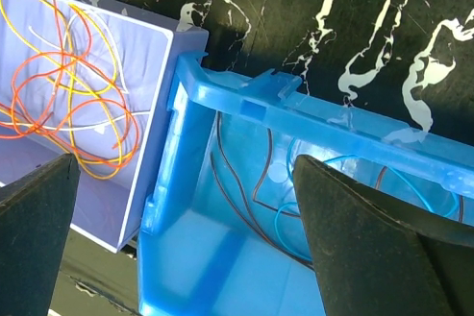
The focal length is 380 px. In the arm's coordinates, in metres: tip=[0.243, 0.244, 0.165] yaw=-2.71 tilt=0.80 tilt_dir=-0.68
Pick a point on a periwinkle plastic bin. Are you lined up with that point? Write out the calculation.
Periwinkle plastic bin: pixel (150, 39)
Going straight down, the gripper lands at: (269, 107)
Offset right in the picture ≈ -0.097 m
Offset up in the picture ≈ 0.051 m
Picture right, in the arm's axes = (cos(yaw), sin(yaw)) = (cos(-2.71), sin(-2.71)) = (-0.908, -0.418)
Picture up, in the arm's axes = (-sin(yaw), cos(yaw)) = (0.418, -0.908)
Move = offset right · picture right + offset up · picture up = -0.097 · (-0.908, -0.418) + 0.051 · (0.418, -0.908) = (0.109, -0.006) m
New position = tip + move = (0.243, 0.244) + (0.109, -0.006) = (0.352, 0.238) m
Distance to move = √(0.109² + (-0.006)²) = 0.109 m
Lined up (within 0.02 m)? 0.109 ≥ 0.02, so no
